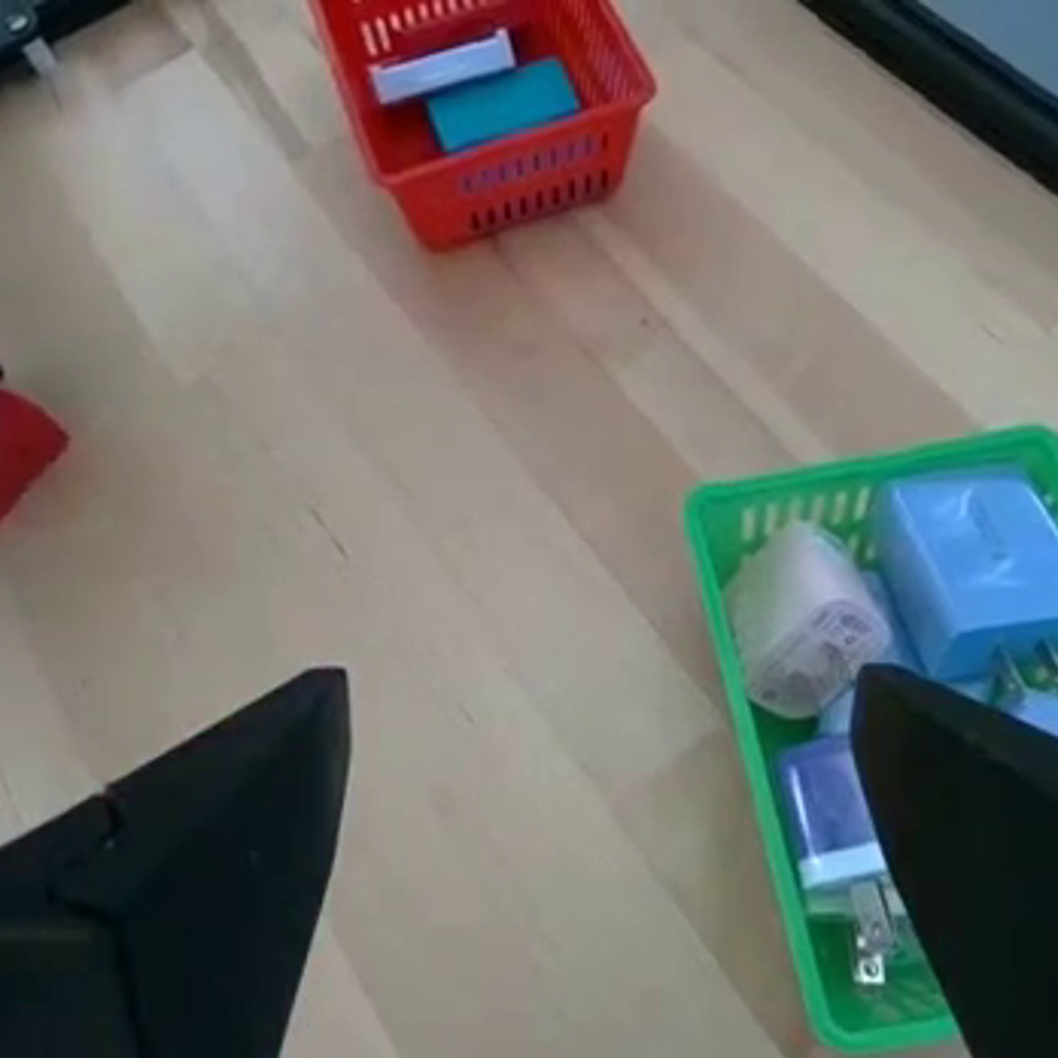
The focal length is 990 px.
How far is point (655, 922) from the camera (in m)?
0.298
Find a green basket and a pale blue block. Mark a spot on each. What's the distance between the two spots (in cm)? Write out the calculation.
Green basket: at (867, 1019), depth ≈ 23.3 cm
Pale blue block: at (995, 588), depth ≈ 26.9 cm
Offset in the image plane ≈ 11.1 cm
Depth offset = 26.9 - 23.3 = 3.6 cm
Straight-line distance = sqrt(offset in the image plane^2 + depth offset^2) = sqrt(11.1^2 + 3.6^2) = 11.7 cm
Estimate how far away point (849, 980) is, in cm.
25.0
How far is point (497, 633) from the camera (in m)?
0.344
